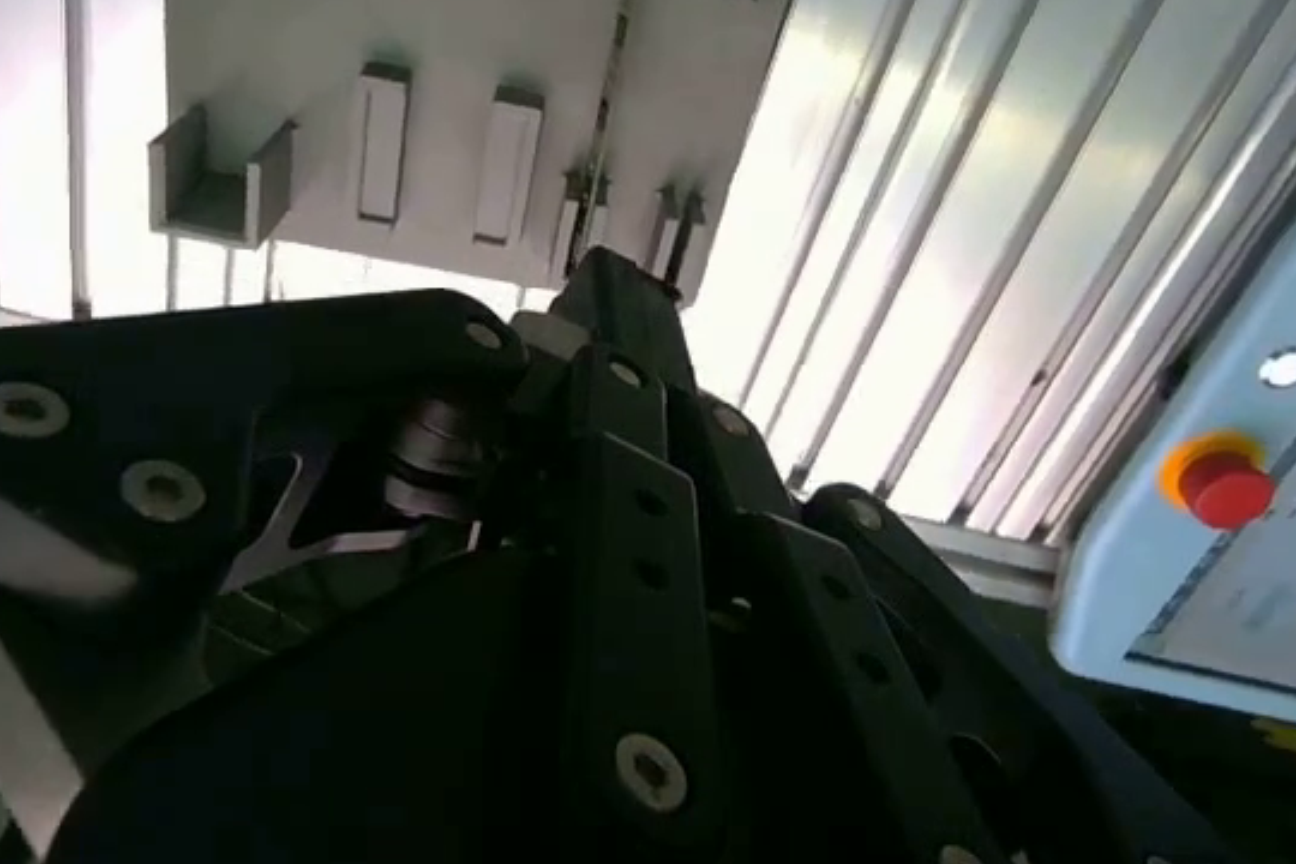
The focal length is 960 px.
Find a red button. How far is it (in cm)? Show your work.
Location: (1222, 486)
Opposite edges: (1197, 518), (1251, 464)
Size in pixels = √((1251 - 1197)² + (518 - 464)²) = 76 px
Actual size ≈ 2.8 cm
Distance from the camera = focal length · actual size / size in pixels = 960 · 2.8 / 76 = 35.4 cm
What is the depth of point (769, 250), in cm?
37.0
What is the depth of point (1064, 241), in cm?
36.1
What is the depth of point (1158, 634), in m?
0.422
